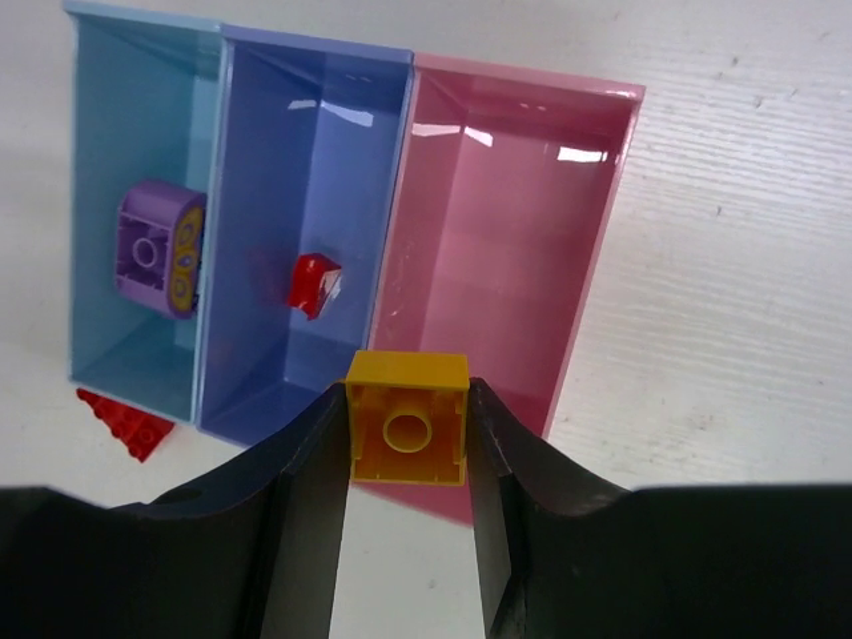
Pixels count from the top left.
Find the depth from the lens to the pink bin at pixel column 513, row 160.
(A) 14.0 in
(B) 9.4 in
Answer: B
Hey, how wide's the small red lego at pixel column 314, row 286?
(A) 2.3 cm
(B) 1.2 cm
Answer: A
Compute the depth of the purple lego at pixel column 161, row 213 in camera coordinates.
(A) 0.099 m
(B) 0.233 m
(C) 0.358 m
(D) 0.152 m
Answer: B
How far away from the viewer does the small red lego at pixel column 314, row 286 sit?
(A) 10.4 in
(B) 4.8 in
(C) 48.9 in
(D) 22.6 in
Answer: A
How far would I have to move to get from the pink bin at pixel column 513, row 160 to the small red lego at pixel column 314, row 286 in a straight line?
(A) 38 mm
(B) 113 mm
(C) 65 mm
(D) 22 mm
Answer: B
